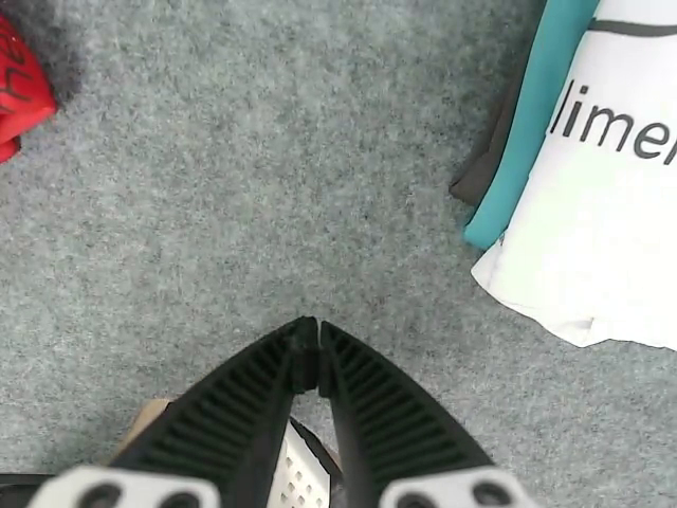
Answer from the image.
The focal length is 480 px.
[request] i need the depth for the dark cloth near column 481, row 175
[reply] 21.0cm.
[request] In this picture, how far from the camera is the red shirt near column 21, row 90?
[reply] 17.9cm.
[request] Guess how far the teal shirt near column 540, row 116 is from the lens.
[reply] 18.5cm.
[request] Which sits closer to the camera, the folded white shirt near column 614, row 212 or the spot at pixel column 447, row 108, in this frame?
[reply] The folded white shirt near column 614, row 212.
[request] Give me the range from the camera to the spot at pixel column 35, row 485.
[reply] 27.2cm.
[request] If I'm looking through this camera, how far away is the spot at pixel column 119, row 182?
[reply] 21.6cm.
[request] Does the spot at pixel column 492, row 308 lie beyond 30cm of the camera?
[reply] Nope.
